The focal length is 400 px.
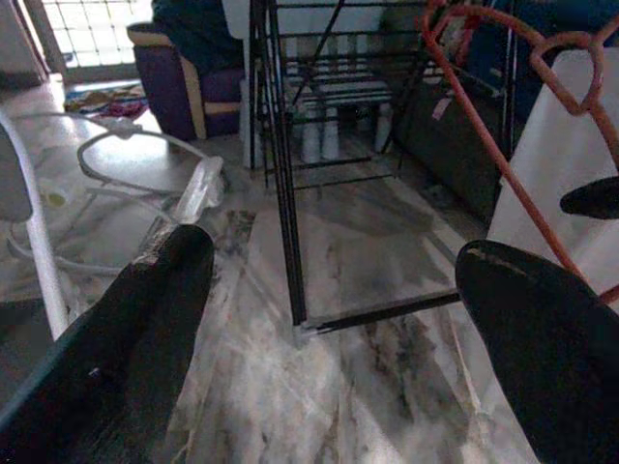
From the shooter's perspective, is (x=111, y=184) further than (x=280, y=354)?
Yes

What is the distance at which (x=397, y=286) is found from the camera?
1078 mm

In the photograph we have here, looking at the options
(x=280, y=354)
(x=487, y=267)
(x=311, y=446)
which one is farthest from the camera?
(x=280, y=354)

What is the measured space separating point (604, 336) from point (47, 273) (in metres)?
0.547

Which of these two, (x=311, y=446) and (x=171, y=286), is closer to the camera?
(x=171, y=286)

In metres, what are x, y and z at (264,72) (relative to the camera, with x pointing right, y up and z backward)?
(-0.094, 0.314, -0.759)

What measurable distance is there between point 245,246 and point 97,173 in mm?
575

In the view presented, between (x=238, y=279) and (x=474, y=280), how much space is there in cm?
101.1

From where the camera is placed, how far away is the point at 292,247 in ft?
2.734

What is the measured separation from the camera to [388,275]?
43.68 inches

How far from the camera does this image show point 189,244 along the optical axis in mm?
88

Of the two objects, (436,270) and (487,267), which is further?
(436,270)

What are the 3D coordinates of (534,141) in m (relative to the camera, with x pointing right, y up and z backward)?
(0.321, 0.133, -0.565)

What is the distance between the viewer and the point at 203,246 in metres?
0.093

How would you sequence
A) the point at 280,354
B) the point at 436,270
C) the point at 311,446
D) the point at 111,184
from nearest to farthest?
the point at 311,446 < the point at 280,354 < the point at 436,270 < the point at 111,184

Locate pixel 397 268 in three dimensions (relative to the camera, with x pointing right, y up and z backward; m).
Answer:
(0.243, -0.102, -1.131)

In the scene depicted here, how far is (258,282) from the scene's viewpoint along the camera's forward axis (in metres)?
1.068

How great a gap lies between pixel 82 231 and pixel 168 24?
76.5cm

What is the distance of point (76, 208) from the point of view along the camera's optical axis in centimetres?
125.6

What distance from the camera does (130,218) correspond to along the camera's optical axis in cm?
123.4

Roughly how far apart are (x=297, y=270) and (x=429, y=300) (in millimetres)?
384

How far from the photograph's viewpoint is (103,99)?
1771 mm

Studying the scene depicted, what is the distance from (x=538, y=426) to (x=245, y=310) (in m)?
0.964
